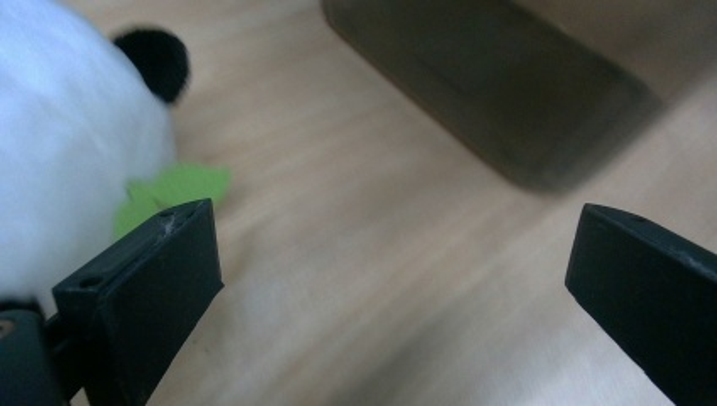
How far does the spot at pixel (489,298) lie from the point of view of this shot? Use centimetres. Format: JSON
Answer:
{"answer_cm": 14.5}
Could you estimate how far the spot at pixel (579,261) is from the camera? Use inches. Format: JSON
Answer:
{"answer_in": 3.3}
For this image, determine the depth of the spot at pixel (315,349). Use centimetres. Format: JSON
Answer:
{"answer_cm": 13.3}
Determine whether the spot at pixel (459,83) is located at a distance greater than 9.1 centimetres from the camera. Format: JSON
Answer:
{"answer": true}
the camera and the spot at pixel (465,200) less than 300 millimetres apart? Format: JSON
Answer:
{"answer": true}
